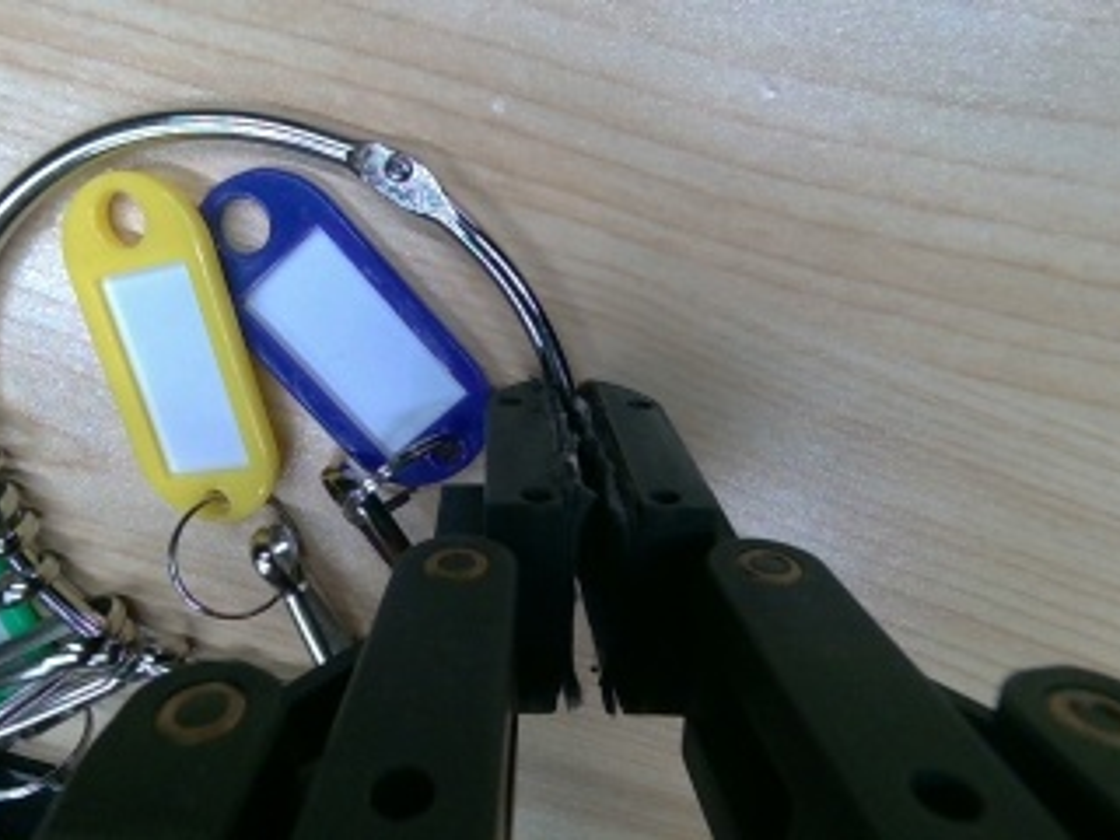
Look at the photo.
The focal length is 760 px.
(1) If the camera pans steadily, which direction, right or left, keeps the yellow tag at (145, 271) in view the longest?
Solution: left
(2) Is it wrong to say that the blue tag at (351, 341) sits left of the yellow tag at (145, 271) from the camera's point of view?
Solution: yes
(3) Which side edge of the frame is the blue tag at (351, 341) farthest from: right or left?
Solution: right
